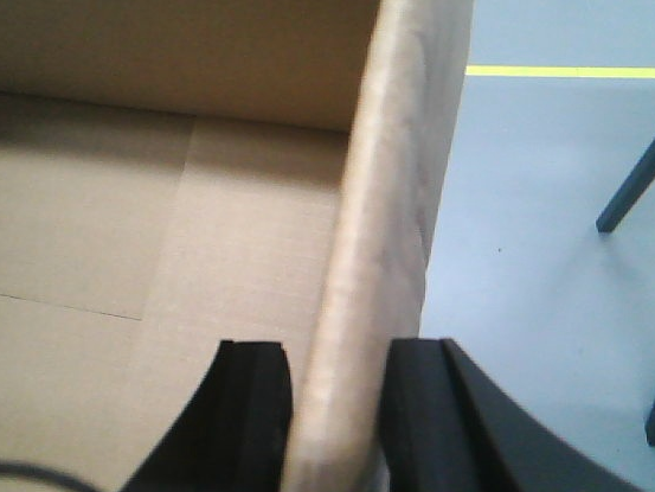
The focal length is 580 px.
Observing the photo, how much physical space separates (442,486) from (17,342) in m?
0.308

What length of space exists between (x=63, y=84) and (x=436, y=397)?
30.2cm

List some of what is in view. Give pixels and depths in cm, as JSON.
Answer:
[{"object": "box", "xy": [127, 224], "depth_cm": 33.1}]

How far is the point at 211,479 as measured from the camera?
0.080 meters

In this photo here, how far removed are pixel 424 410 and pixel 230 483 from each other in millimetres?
31

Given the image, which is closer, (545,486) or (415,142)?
(545,486)

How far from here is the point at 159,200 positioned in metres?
0.336

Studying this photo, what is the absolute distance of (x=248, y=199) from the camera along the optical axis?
0.327 metres

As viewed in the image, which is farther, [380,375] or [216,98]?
[216,98]

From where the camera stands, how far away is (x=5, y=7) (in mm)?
259

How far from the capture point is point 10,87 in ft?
1.116

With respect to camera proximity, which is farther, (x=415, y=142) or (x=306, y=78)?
(x=306, y=78)

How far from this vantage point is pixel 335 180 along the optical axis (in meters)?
0.324

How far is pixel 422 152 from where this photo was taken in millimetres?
144

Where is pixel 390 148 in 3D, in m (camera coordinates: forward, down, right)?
(0.118, -0.020, 0.013)

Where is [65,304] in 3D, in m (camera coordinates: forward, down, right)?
(0.331, 0.032, -0.147)

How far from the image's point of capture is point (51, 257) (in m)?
0.336

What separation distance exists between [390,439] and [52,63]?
282 millimetres
